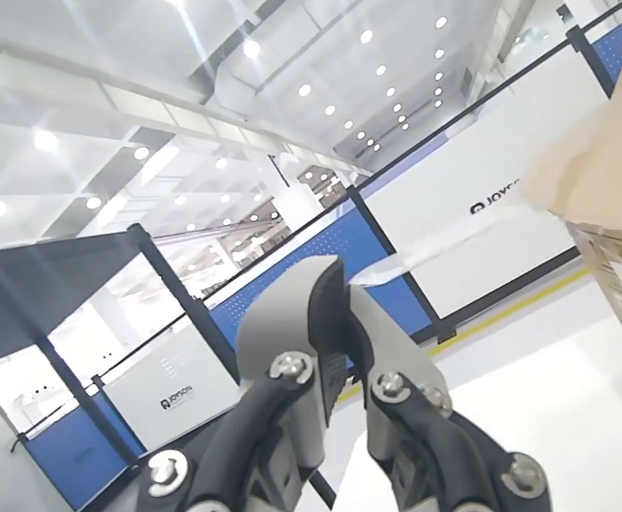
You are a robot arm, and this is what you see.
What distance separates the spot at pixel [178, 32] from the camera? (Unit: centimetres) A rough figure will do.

Estimated at 425 cm.

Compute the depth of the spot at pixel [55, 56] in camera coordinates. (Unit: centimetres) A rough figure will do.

358 cm from the camera.

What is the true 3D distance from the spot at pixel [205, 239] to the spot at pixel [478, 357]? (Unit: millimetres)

That's roughly 5335 mm.

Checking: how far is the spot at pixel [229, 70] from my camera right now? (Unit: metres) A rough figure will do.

About 5.09 m from the camera.

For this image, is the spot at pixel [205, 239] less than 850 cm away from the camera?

Yes.

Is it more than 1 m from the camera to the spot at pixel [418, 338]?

Yes.

